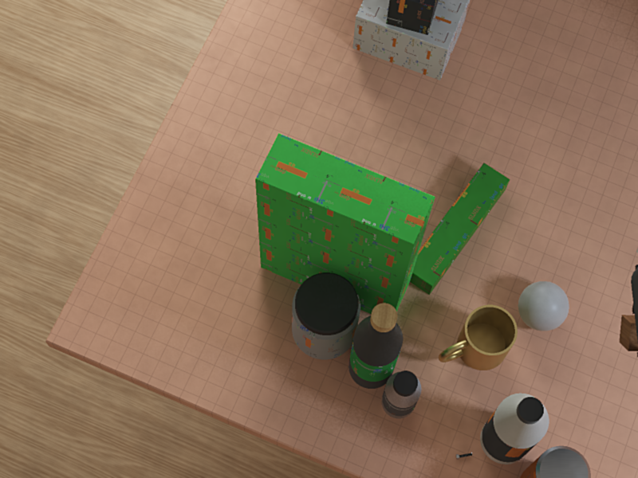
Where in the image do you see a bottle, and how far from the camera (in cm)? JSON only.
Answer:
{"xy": [514, 429], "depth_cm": 139.8}

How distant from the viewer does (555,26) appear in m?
1.765

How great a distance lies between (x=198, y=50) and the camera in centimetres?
251.9

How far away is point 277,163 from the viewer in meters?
1.343

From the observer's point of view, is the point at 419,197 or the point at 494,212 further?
the point at 494,212

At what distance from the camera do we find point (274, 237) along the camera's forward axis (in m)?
1.484

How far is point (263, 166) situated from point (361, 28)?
42.3 cm

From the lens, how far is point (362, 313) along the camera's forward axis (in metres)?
1.597

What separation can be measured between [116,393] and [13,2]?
903mm

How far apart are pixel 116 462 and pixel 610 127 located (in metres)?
1.105

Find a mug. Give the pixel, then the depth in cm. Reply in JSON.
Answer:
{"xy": [486, 337], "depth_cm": 158.5}

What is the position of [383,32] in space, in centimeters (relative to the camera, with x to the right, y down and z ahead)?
(9.1, -29.3, 166.9)

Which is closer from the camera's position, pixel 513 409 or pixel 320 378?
pixel 513 409

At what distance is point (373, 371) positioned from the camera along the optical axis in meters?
1.475

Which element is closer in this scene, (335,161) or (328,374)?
(335,161)

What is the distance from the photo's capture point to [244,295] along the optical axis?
1.602 metres

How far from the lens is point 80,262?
7.682ft

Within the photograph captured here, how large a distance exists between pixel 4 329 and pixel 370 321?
3.723 feet

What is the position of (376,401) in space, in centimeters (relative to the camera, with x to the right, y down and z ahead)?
(7.5, 21.4, 155.4)
